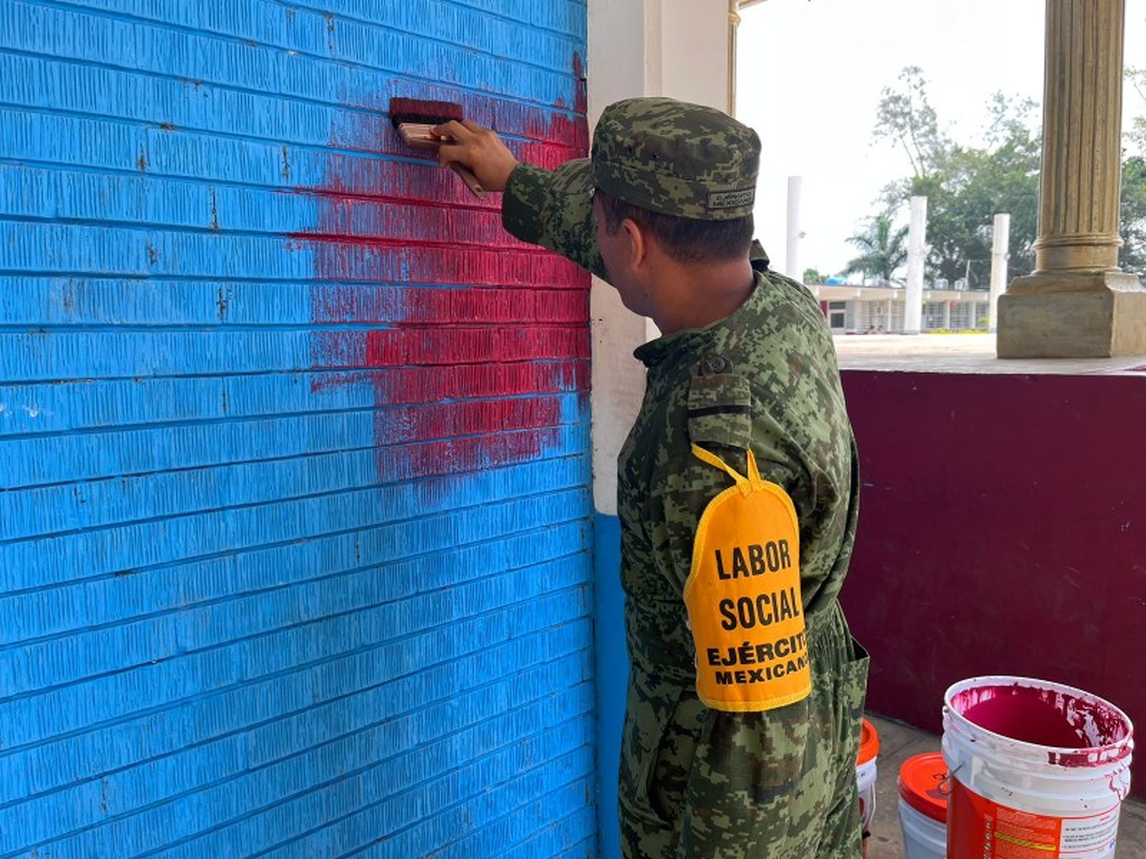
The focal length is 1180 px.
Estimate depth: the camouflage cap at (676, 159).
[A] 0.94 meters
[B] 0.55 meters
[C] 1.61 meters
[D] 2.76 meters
[C]
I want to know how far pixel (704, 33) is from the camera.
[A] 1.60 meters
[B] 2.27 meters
[B]
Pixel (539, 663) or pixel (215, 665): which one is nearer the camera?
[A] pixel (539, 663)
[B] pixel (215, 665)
[B]
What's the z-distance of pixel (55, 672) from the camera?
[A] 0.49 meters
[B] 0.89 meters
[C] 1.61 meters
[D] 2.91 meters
[C]
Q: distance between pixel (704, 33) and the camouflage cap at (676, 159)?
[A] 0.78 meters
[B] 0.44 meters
[A]
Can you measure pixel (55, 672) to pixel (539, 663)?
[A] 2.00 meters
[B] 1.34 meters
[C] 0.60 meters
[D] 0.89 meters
[D]
